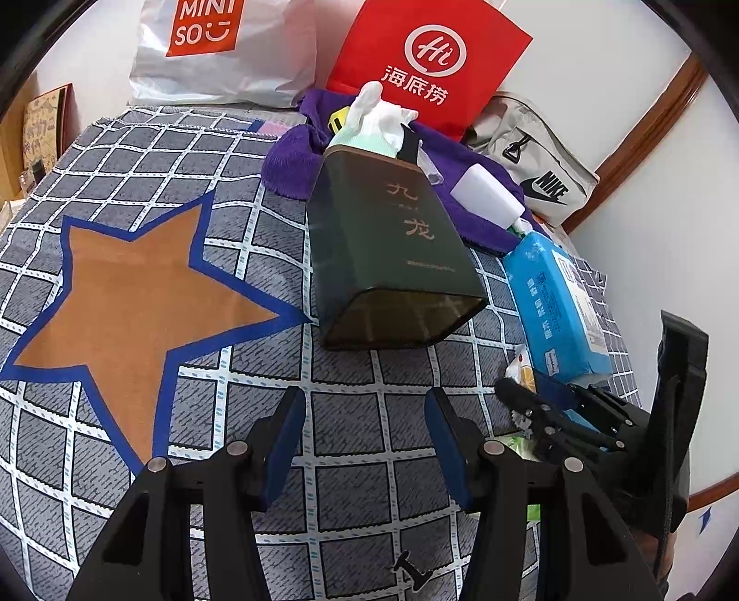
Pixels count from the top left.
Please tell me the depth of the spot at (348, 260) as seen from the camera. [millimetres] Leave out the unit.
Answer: 121
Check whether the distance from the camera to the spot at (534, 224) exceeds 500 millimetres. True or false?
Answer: False
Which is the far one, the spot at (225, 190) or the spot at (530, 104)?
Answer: spot at (530, 104)
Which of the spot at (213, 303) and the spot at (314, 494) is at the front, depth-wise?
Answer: spot at (314, 494)
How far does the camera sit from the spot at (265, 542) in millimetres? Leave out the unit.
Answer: 94
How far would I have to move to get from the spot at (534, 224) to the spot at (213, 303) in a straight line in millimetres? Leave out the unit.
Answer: 403
